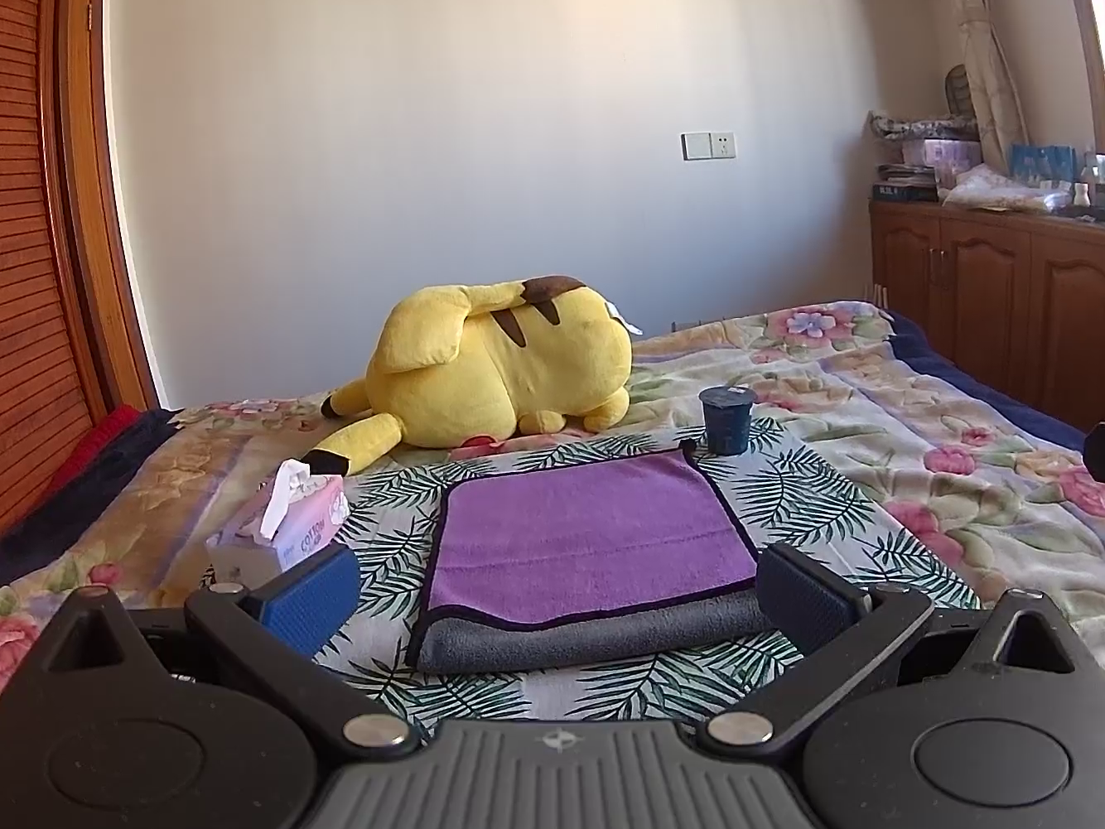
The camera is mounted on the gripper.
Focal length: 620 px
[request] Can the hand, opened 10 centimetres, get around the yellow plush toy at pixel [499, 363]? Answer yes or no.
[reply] no
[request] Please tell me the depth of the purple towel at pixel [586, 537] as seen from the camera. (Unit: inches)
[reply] 22 inches
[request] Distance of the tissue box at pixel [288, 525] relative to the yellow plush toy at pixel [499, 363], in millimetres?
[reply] 397 millimetres
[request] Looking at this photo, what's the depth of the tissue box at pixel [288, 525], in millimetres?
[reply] 520 millimetres
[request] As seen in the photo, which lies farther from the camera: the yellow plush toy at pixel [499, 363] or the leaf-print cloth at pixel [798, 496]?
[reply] the yellow plush toy
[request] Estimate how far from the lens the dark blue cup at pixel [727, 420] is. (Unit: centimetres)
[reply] 67 centimetres
